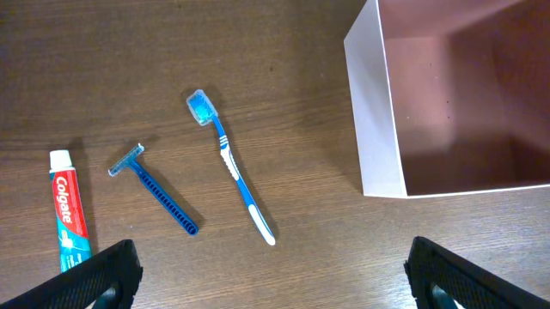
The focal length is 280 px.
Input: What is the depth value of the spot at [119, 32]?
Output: 328 millimetres
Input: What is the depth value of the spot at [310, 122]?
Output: 328 millimetres
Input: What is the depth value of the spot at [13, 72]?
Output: 315 millimetres
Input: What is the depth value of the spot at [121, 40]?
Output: 327 millimetres
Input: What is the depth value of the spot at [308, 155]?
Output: 322 millimetres
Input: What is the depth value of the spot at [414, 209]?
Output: 322 millimetres
